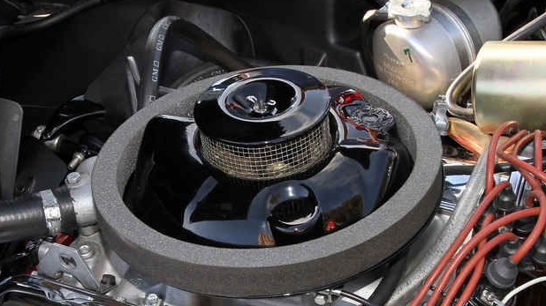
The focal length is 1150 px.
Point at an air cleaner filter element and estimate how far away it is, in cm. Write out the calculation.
Position in the image: (269, 182)
Opposite edges: (95, 205), (440, 158)
Size in the image = sqrt((440 - 95)^2 + (205 - 158)^2) = 348 px
True size ≈ 38.6 cm
Distance = focal length * true size / size in the image = 1150 * 38.6 / 348 = 127.6 cm
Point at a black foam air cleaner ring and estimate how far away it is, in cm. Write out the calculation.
Position in the image: (272, 258)
Opposite edges: (101, 228), (440, 190)
Size in the image = sqrt((440 - 101)^2 + (228 - 190)^2) = 341 px
True size ≈ 37.1 cm
Distance = focal length * true size / size in the image = 1150 * 37.1 / 341 = 125.1 cm
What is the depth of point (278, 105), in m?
1.287
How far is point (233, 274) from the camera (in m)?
1.227
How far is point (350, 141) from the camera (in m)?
1.314
